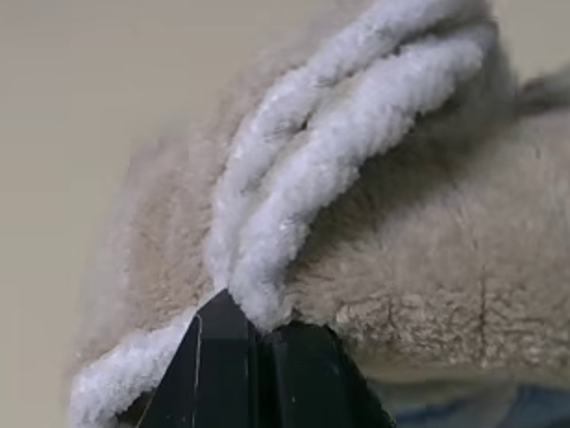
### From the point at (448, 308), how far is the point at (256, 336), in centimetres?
3.0 centimetres

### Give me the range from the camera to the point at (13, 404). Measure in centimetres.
27.2 centimetres

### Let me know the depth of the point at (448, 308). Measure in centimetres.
11.6 centimetres

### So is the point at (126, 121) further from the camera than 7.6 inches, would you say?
yep

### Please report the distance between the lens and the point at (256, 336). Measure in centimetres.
11.0 centimetres

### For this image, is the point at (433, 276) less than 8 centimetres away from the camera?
nope

